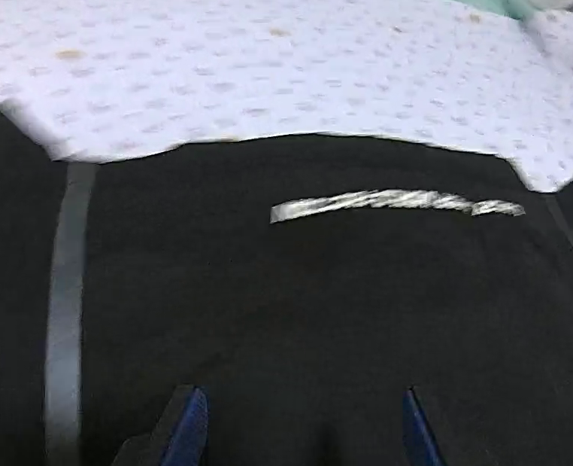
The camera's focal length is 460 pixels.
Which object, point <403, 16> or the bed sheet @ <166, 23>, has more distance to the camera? point <403, 16>
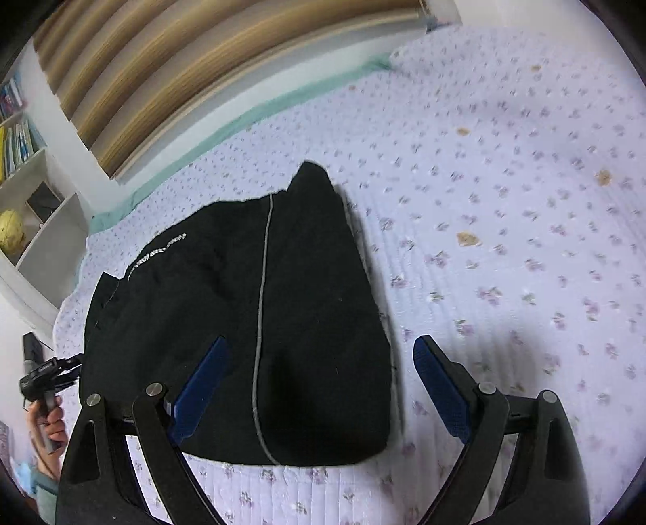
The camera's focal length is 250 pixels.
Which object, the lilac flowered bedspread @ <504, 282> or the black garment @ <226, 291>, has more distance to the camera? the black garment
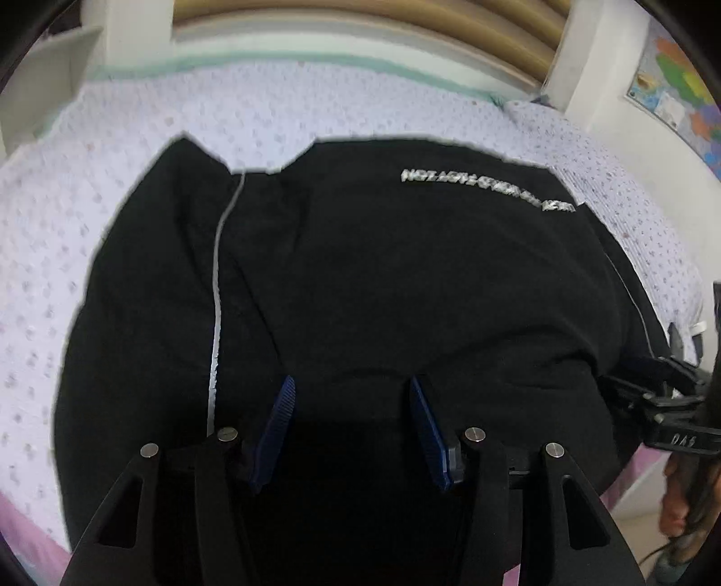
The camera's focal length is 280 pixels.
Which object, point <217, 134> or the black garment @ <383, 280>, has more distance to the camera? point <217, 134>
